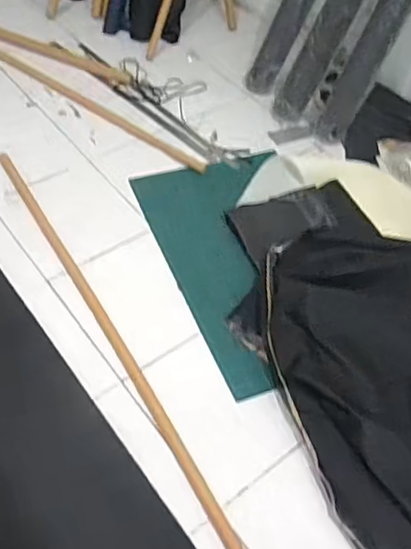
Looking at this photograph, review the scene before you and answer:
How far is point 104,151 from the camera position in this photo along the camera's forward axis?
6.392 ft

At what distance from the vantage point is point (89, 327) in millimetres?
1523

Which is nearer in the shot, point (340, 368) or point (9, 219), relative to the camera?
point (340, 368)

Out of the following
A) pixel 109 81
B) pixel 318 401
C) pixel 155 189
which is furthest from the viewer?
pixel 109 81

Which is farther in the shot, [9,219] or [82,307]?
[9,219]

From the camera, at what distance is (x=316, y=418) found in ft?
4.725

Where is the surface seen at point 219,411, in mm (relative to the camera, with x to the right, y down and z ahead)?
(36, 367, 1495)

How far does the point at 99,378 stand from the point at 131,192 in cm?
68.6

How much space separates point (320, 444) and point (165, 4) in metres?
1.942

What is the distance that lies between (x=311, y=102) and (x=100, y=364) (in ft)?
4.428

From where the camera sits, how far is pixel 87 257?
5.727 feet

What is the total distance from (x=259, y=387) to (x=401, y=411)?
1.225ft

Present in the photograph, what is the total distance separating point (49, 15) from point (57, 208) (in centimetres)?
118.1

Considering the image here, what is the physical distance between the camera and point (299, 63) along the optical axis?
2.134m

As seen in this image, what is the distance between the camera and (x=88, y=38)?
2463 mm

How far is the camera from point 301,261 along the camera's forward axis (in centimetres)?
166.6

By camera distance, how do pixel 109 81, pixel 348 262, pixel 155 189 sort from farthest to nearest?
pixel 109 81, pixel 155 189, pixel 348 262

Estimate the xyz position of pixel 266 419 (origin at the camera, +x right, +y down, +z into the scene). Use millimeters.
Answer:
(155, 372, 1435)

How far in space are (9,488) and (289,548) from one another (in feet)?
2.224

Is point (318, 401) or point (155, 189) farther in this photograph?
point (155, 189)

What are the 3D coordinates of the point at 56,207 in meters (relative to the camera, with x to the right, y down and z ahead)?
(-0.501, -0.227, 1.805)

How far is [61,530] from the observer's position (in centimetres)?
129.8

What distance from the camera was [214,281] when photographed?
167.0cm
